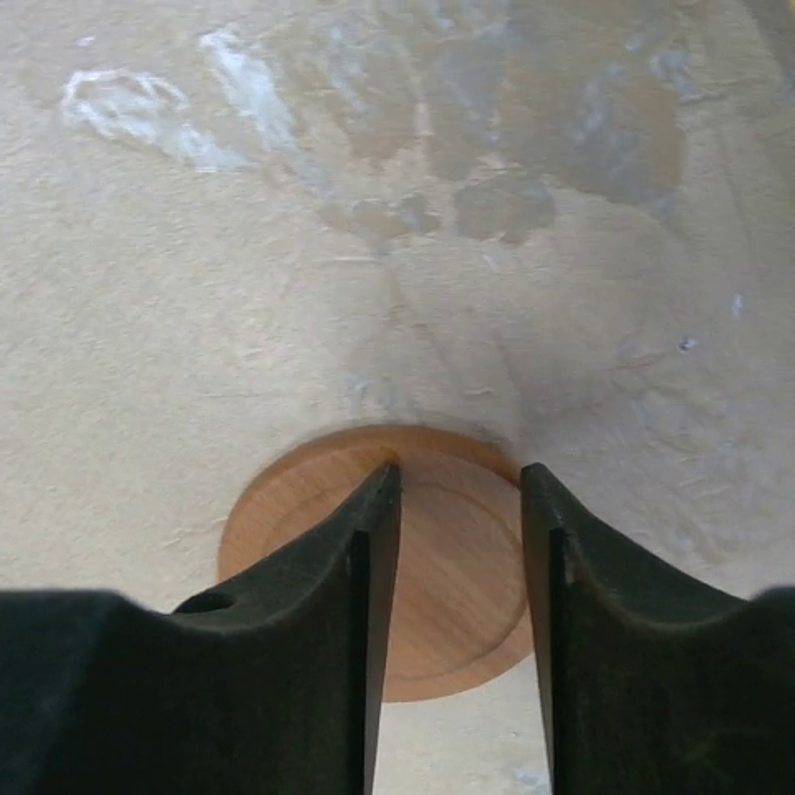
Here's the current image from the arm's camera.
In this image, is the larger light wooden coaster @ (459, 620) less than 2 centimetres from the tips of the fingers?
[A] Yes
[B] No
[B] No
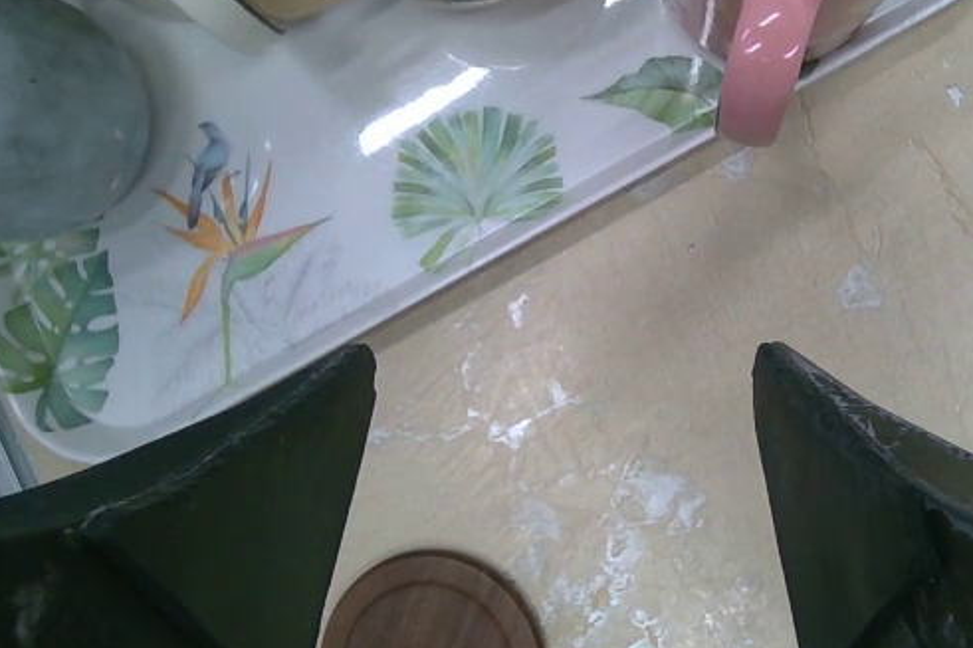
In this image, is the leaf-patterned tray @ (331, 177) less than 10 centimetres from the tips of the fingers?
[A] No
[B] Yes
[A] No
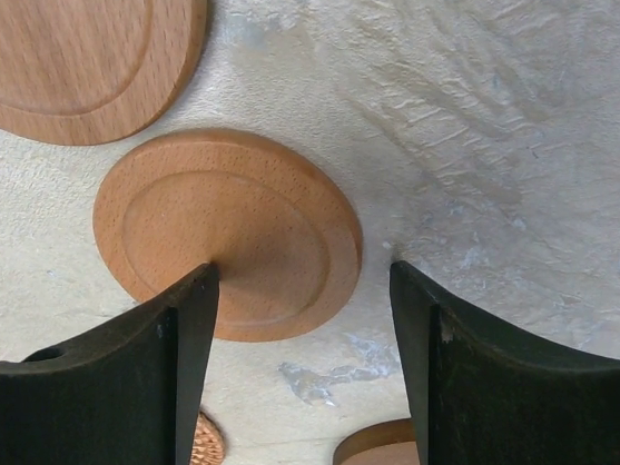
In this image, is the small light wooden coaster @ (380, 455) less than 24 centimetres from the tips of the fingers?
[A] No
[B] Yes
[B] Yes
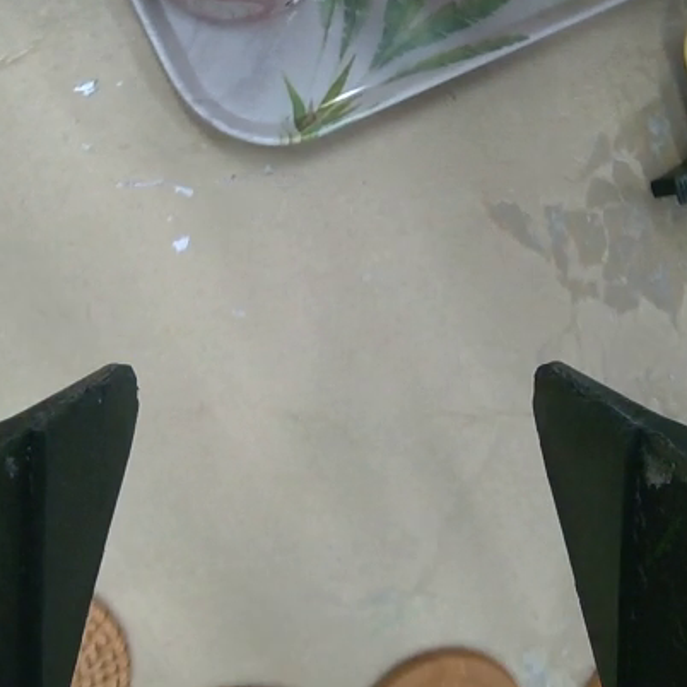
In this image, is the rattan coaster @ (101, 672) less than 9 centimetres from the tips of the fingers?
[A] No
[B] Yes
[A] No
